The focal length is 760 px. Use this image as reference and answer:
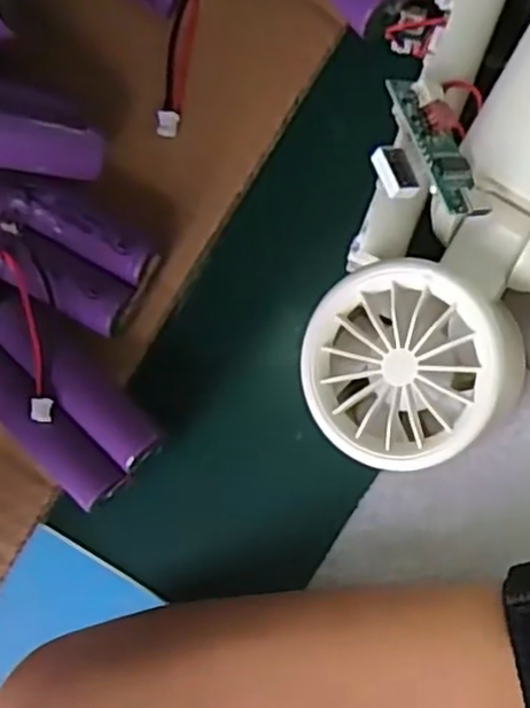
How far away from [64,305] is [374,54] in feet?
0.424

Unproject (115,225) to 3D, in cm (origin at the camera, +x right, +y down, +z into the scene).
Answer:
(-4.5, -3.8, 25.6)

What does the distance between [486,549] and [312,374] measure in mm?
87

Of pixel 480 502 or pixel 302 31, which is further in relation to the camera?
pixel 302 31

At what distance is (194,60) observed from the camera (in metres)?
0.273

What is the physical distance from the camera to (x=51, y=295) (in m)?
0.250

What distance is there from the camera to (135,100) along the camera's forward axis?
0.269m

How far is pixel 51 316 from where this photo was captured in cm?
25.2

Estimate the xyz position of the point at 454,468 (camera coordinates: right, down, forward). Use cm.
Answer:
(6.2, 3.7, 23.9)

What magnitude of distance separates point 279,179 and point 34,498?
0.138 meters

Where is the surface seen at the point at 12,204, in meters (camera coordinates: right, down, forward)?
(-0.073, -0.041, 0.249)

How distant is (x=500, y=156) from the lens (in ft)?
0.658

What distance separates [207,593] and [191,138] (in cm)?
15.1

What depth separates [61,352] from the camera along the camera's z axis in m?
0.253

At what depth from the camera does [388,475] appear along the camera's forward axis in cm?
24.4

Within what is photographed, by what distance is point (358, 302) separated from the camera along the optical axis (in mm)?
203

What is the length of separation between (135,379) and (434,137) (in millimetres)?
128

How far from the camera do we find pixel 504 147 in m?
0.200

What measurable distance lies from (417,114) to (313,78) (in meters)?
0.076
